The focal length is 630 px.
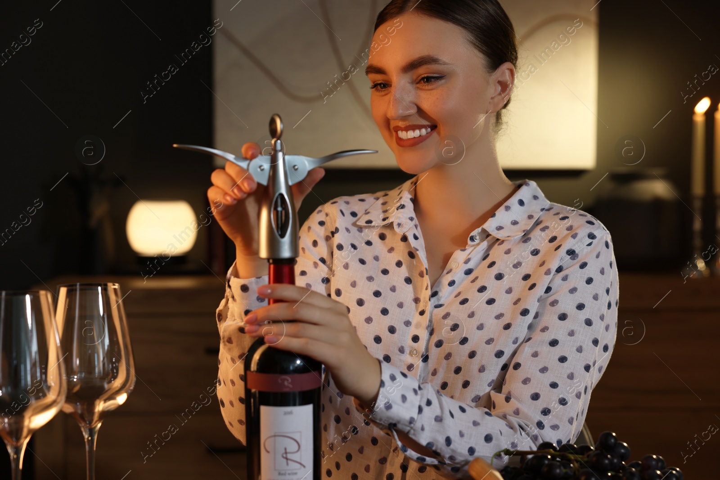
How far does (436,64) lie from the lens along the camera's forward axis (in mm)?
1213

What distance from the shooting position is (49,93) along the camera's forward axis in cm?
250

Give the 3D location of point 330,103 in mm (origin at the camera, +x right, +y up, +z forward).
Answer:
(-116, 546, 2523)

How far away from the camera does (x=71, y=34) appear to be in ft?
8.20

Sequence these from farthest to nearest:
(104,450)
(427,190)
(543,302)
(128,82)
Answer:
(128,82)
(104,450)
(427,190)
(543,302)

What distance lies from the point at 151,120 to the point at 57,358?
2.07m

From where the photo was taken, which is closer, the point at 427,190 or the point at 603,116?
the point at 427,190

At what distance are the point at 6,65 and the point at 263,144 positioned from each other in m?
1.05

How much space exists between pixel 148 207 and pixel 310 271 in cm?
133

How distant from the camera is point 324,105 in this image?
2.52 meters

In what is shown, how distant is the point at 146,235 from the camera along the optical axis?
244 centimetres

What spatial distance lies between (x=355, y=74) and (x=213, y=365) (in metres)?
1.24

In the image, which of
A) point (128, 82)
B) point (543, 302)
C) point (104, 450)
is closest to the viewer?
point (543, 302)

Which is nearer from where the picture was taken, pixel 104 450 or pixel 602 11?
pixel 104 450

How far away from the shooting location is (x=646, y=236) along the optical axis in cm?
250

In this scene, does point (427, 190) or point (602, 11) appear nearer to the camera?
point (427, 190)

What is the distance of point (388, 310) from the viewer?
128 centimetres

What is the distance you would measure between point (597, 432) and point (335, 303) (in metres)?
1.82

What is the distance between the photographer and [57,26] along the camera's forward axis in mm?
2490

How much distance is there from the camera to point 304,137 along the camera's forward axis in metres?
2.51

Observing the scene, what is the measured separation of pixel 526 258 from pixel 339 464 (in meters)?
0.56

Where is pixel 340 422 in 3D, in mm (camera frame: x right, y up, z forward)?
(-39, -360, 1248)

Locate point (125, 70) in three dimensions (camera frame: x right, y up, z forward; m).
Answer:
(-0.93, 0.67, 2.52)
